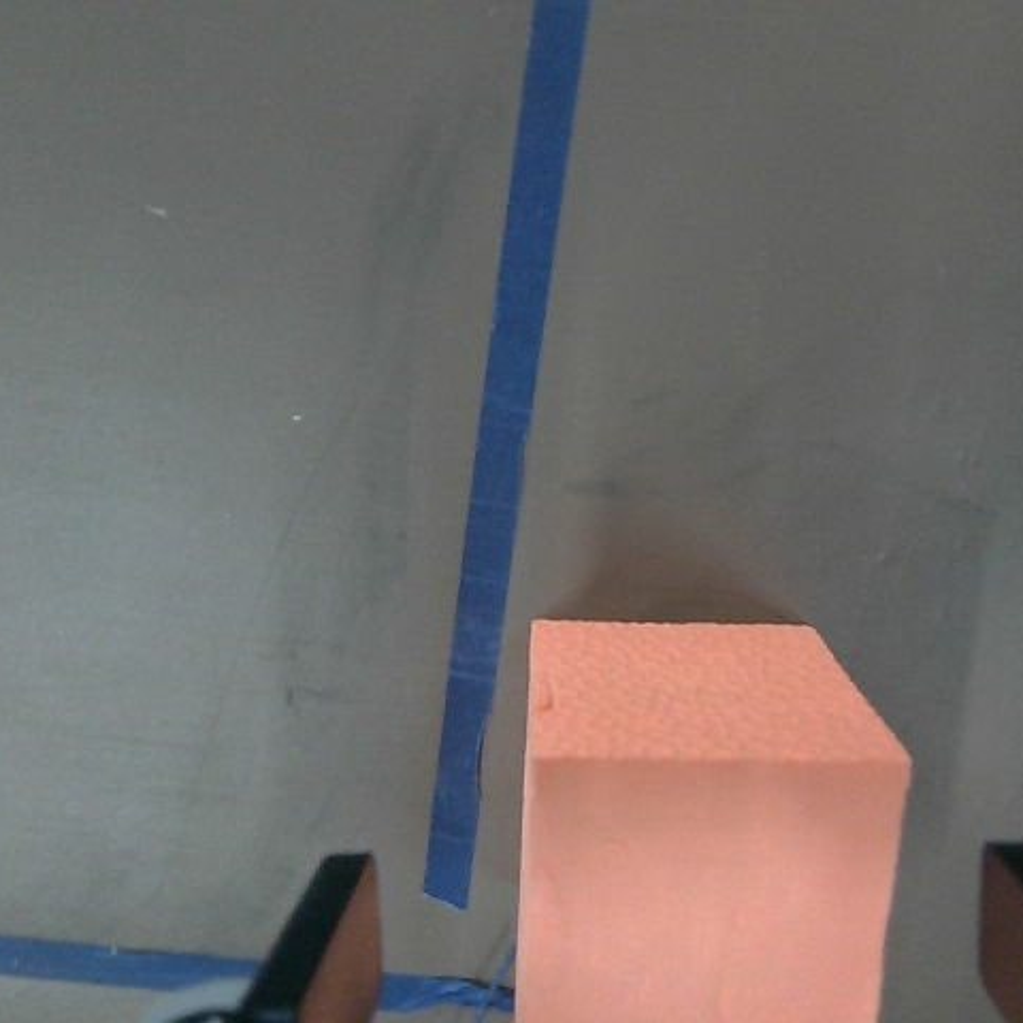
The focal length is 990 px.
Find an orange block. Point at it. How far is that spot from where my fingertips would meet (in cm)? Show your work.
Where the fingertips would meet: at (672, 871), depth: about 16.0 cm
Orange block: at (715, 783), depth: about 15.3 cm
Ahead = object depth - fingertip depth = 15.3 - 16.0 = -0.7 cm
Right of the fingertips: about 0.6 cm
Down from the fingertips: about -1.6 cm
Straight-line distance = sqrt(ahead^2 + right^2 + down^2) = sqrt((-0.7)^2 + 0.6^2 + (-1.6)^2) = 1.8 cm
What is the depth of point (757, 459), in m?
0.20
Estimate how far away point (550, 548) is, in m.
0.20
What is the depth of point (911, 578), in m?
0.21
